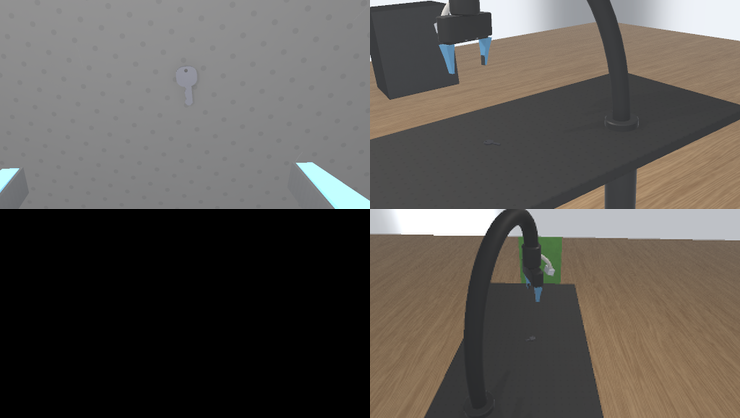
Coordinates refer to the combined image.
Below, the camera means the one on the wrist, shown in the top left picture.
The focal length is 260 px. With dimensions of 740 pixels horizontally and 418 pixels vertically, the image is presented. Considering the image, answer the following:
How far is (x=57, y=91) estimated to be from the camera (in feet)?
0.931

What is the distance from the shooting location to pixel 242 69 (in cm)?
28.5

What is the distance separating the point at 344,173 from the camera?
1.113 ft

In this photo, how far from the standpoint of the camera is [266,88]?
11.58 inches

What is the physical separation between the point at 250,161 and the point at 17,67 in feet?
0.970

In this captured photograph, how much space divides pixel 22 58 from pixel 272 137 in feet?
0.987

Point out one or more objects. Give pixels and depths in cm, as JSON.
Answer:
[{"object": "key", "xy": [186, 81], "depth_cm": 28.3}]

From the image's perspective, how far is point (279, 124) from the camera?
0.311 m

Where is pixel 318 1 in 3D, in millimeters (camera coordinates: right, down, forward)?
(131, -102, 263)

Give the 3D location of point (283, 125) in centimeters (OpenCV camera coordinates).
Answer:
(11.2, 2.4, 31.2)

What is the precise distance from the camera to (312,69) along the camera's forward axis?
11.36 inches

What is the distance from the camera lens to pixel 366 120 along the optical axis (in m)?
0.314

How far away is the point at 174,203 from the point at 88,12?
26.0cm

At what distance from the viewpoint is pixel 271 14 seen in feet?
0.869
